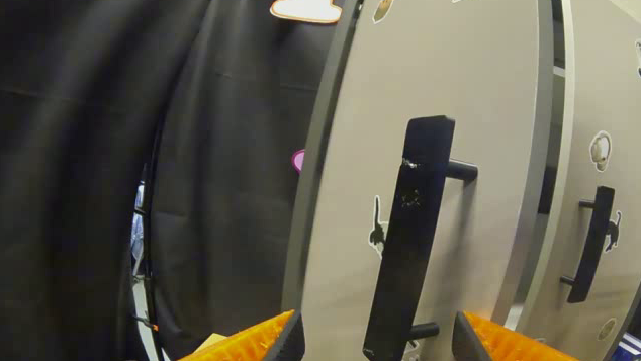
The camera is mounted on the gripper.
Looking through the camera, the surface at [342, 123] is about 13.0 in away.
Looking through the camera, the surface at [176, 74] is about 25.6 in away.
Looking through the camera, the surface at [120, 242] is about 22.7 in away.
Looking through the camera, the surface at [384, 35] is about 10.9 in away.
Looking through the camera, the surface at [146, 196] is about 25.7 in away.
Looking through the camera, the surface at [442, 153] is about 5.2 in away.
